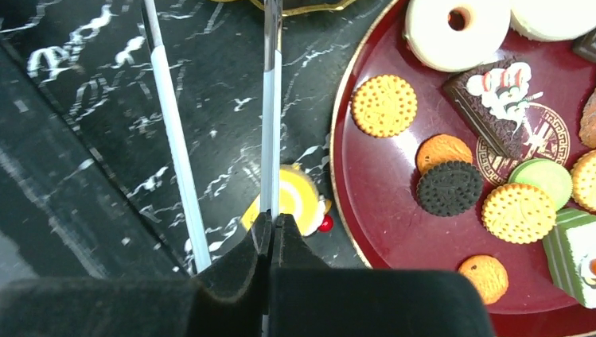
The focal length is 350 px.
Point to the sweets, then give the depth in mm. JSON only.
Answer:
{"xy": [519, 212], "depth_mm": 258}

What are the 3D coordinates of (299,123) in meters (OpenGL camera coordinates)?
(0.001, 0.037, -0.284)

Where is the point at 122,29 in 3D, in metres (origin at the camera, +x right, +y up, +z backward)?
(-0.145, 0.115, -0.284)

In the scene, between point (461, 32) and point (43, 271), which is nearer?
point (461, 32)

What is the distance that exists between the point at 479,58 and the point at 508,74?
0.022m

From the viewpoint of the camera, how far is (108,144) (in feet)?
0.980

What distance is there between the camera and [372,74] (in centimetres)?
26.9

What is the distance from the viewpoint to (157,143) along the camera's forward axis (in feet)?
0.969

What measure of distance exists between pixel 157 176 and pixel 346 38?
0.195 m

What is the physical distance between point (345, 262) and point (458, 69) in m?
0.175

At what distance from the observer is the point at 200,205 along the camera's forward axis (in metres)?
0.300

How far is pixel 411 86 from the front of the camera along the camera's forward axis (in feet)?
0.885

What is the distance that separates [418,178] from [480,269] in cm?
9.1

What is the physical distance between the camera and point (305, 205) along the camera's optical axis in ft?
0.844

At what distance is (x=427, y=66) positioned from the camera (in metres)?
0.250

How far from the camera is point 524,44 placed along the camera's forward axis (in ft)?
0.848

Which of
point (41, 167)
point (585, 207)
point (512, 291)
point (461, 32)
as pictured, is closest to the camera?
point (461, 32)

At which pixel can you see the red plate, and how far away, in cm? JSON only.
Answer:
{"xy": [377, 191], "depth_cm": 28.3}

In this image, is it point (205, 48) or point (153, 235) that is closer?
point (205, 48)
